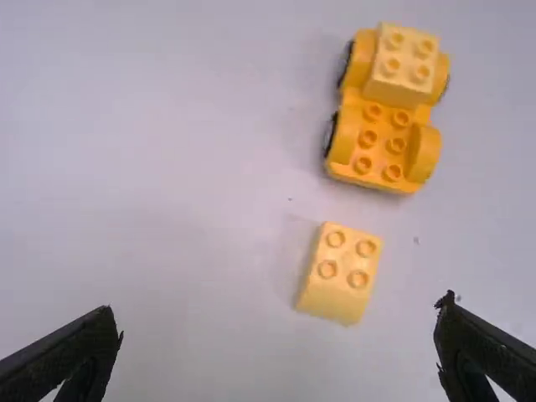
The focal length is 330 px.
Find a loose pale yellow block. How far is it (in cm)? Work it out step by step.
Pixel: (340, 272)
Opposite edges: (326, 318), (354, 229)
Apparent size = √((354 − 326)² + (318 − 229)²) = 93 px
Real size ≈ 4.8 cm
Distance from the camera = focal length × real size / apparent size = 330 × 4.8 / 93 = 17.0 cm
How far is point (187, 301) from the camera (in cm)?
17.6
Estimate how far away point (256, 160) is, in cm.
19.5
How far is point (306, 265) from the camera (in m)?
0.184
